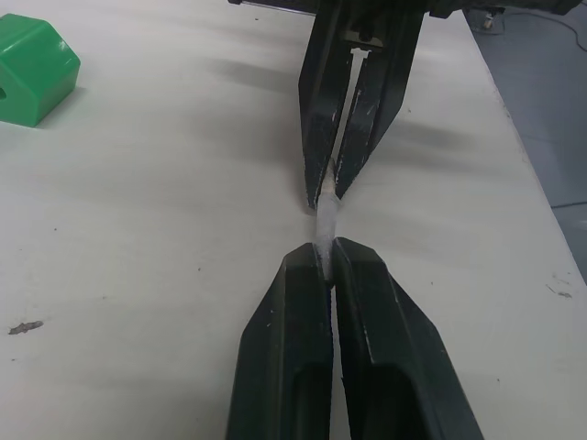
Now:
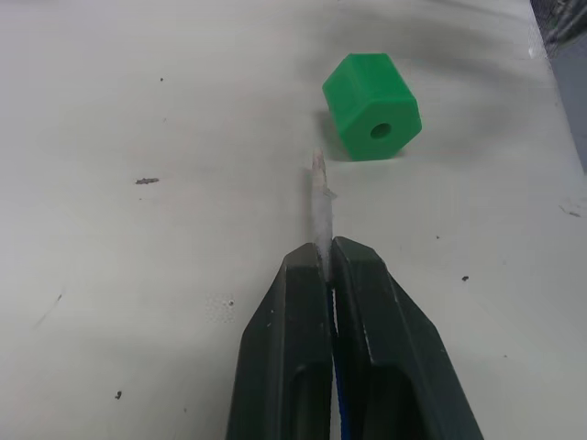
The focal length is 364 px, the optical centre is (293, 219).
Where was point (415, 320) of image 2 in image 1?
on the gripper
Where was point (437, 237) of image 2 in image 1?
hidden
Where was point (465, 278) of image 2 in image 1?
hidden
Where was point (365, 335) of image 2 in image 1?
on the gripper
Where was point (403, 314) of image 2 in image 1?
on the gripper
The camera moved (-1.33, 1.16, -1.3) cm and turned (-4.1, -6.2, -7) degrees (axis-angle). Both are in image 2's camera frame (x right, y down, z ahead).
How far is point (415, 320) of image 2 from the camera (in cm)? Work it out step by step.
In image 1: it moves with the camera, so can't triangulate
Depth by eye ≈ 6.6 cm
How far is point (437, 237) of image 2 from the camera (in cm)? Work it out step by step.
In image 1: hidden, so can't triangulate
Depth by eye ≈ 11.6 cm
